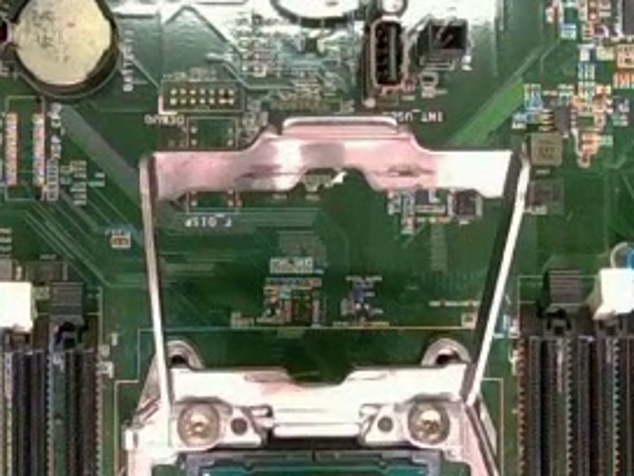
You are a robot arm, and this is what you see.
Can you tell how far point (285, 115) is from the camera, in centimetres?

I'd estimate 19.4 cm.

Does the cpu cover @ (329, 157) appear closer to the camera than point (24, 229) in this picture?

Yes.

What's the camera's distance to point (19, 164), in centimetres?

Depth: 18.9 cm.

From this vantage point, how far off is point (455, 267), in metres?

Roughly 0.195 m.

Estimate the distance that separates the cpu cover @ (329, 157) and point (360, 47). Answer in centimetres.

The distance is about 6.0 cm.

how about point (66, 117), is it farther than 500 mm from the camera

No.

